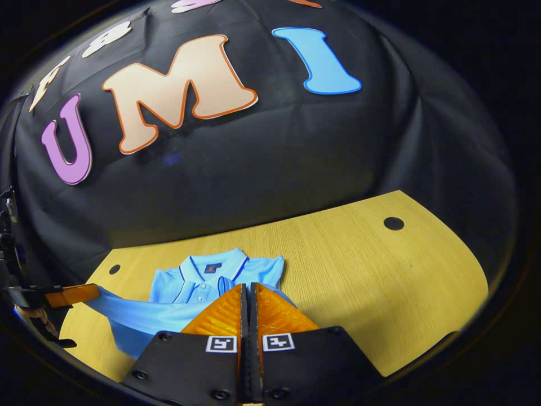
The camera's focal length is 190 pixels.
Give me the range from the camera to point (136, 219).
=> 421 mm
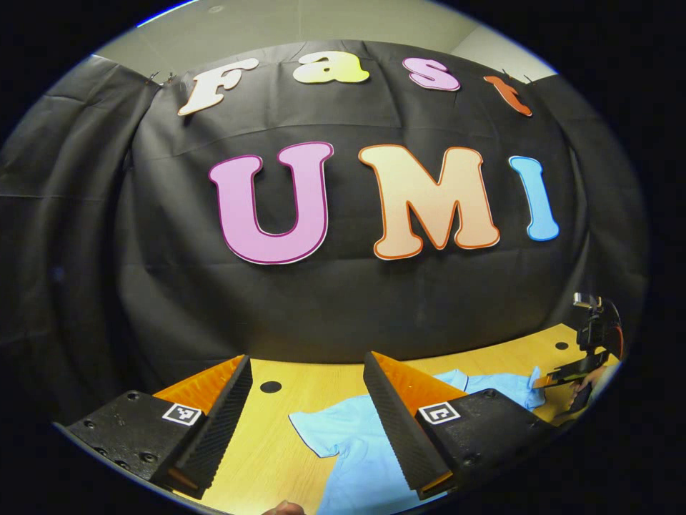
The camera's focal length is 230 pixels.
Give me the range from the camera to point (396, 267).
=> 494 mm
